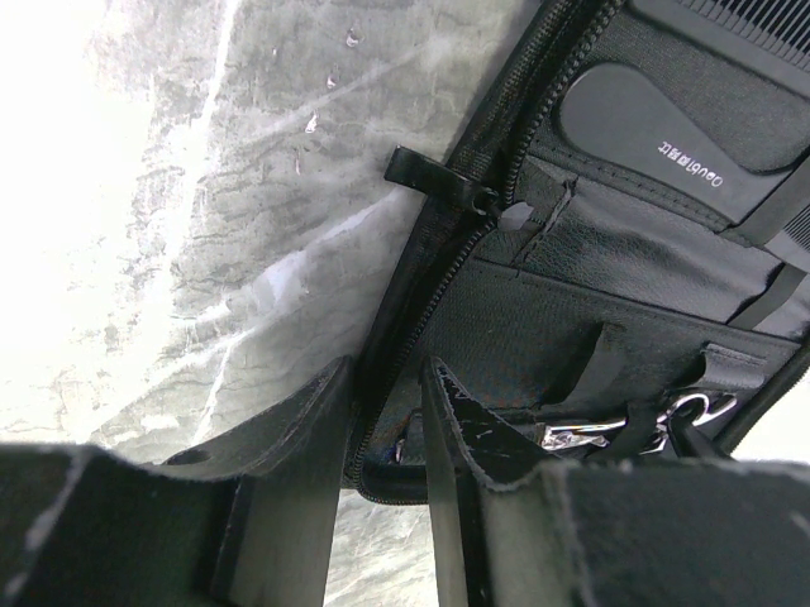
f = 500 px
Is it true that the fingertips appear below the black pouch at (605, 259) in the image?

Yes.

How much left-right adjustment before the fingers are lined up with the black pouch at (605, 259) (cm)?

Right by 7.0 cm.

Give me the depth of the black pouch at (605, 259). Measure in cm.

Roughly 15.7 cm.

